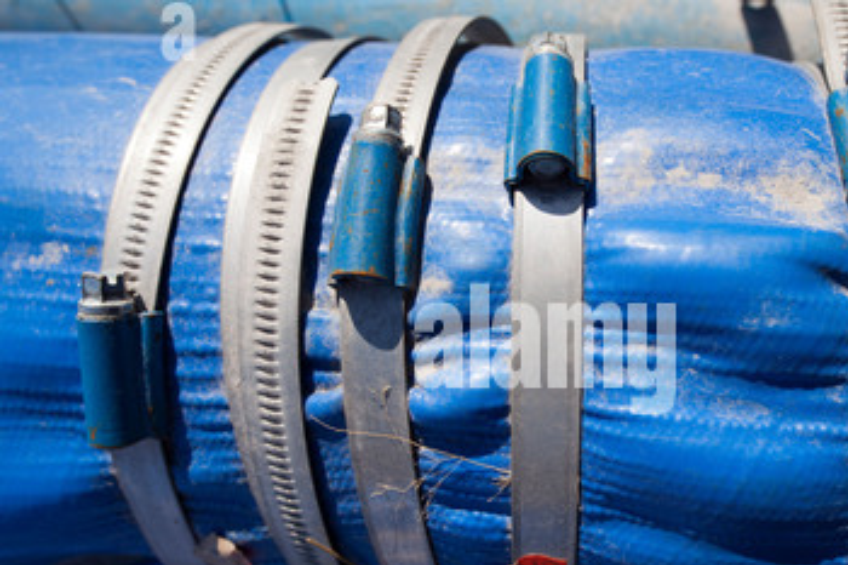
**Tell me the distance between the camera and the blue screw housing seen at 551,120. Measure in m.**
approx. 0.18 m

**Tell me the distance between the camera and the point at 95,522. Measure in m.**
approx. 0.21 m

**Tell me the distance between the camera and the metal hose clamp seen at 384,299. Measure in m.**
approx. 0.18 m

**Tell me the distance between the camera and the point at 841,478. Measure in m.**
approx. 0.18 m

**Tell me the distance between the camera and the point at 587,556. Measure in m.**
approx. 0.20 m

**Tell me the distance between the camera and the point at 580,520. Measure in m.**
approx. 0.19 m

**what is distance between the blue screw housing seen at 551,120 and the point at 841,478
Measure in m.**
approx. 0.09 m

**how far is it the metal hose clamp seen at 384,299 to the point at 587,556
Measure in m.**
approx. 0.06 m

